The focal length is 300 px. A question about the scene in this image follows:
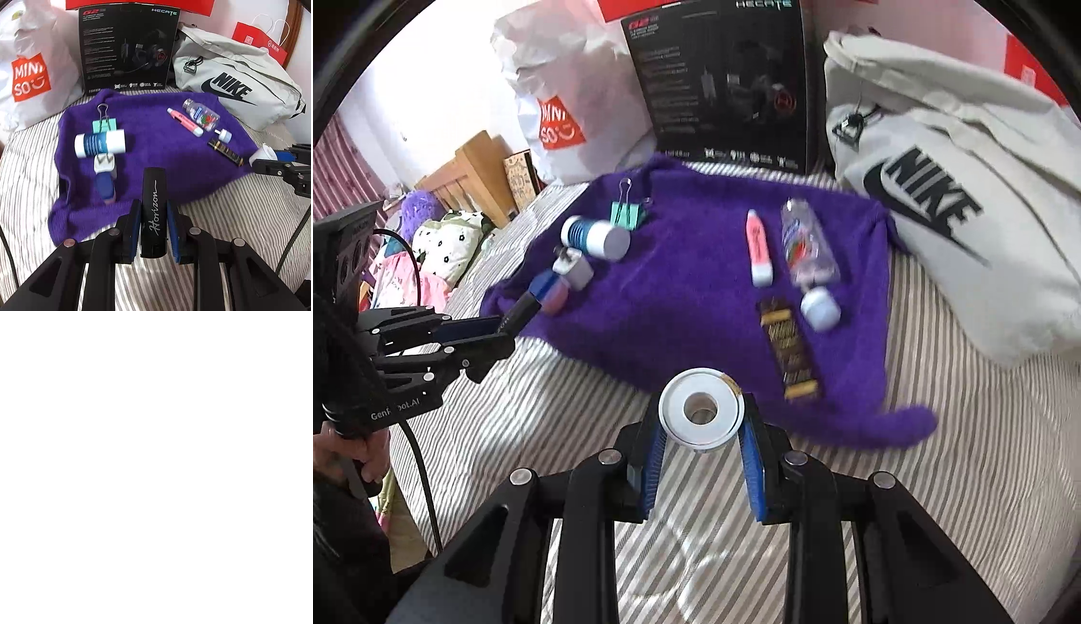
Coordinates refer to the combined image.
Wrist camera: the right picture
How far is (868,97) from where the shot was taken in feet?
0.608

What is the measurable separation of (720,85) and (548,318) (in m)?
0.305

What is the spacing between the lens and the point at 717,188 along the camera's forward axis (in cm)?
28.4

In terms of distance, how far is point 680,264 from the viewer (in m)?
0.260

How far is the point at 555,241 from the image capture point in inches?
11.46

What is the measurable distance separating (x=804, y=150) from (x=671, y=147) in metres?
0.186

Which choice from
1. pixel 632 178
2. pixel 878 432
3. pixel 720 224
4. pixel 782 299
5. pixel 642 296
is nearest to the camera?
pixel 878 432

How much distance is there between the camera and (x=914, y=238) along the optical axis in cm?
19.7

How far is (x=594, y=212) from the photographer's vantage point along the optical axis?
326 millimetres

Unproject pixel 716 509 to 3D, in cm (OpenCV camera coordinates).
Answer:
(0.9, 11.2, 15.7)

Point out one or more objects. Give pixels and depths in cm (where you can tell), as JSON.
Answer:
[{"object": "round white roll", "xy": [701, 412], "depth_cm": 10.8}, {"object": "striped bedsheet", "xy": [937, 504]}]

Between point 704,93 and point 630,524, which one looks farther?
point 704,93

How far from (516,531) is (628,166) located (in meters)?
0.449

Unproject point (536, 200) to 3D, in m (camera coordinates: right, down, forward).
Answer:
(-0.290, -0.221, 0.425)

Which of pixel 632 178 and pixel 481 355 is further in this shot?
pixel 632 178

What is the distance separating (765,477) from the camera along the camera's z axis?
7.0 centimetres

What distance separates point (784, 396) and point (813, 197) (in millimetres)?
183

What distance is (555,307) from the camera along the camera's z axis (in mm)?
251
